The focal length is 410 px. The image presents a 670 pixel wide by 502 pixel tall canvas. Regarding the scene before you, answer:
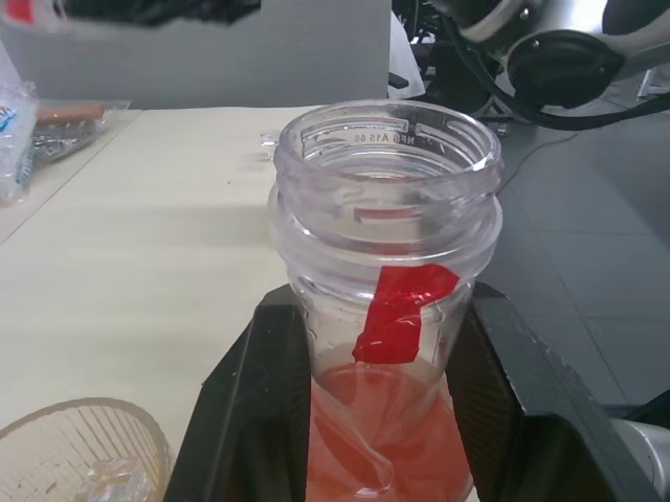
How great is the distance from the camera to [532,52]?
0.244m

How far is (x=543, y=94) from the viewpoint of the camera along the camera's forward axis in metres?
0.259

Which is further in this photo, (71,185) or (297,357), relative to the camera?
(71,185)

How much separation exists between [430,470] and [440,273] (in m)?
0.052

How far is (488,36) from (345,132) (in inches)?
8.82

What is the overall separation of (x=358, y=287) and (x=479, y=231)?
0.020m

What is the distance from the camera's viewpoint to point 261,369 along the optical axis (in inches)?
2.46

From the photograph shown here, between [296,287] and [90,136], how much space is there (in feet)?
1.890

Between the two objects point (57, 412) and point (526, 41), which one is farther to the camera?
point (526, 41)

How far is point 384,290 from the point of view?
0.200 ft

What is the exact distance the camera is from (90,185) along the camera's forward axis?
0.454m

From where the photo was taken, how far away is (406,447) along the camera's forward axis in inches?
3.37

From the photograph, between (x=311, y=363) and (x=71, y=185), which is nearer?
(x=311, y=363)

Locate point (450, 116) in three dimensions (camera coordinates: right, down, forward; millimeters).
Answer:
(20, -24, 72)

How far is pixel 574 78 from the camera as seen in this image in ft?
0.807

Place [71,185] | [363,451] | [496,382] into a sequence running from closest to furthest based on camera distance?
[496,382]
[363,451]
[71,185]

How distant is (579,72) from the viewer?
0.796 feet

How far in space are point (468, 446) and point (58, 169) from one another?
0.555m

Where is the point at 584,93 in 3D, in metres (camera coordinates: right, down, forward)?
(0.155, -0.099, 0.252)

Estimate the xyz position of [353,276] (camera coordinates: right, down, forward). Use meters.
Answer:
(0.003, 0.004, 0.061)

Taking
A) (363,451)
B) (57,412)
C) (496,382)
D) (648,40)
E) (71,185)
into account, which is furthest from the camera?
(71,185)

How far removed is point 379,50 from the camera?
61.0 cm
